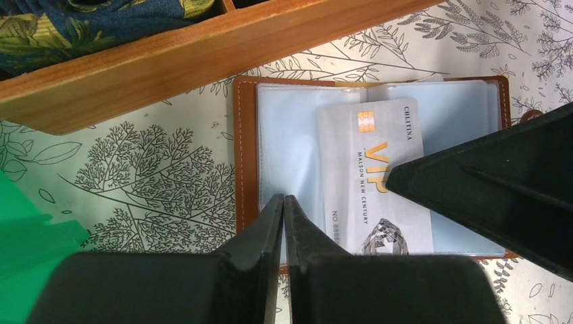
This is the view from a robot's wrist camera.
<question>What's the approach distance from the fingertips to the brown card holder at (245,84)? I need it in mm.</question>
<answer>Approx. 50 millimetres.</answer>
